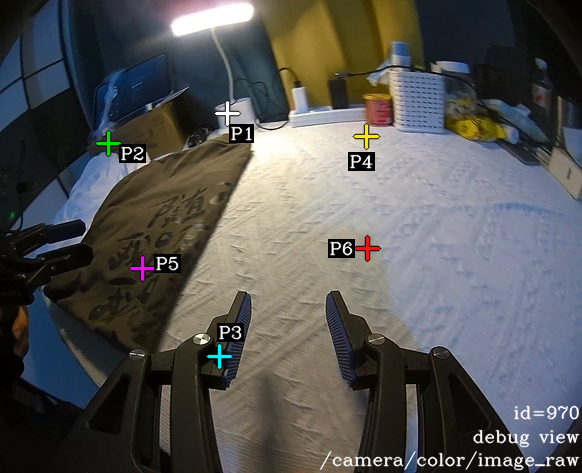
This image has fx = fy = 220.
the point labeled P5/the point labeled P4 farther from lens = the point labeled P4
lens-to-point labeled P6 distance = 15.6 cm
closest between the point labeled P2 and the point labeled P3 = the point labeled P3
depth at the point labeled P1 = 47.6 cm
